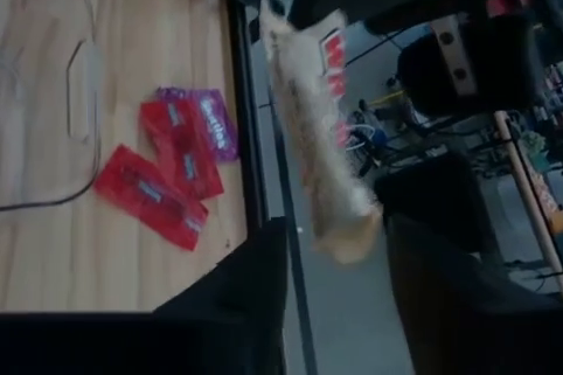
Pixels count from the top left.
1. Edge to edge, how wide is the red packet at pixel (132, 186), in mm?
approx. 43 millimetres
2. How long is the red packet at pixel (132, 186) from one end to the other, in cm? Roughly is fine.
approx. 11 centimetres
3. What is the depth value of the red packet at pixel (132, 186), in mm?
approx. 345 millimetres
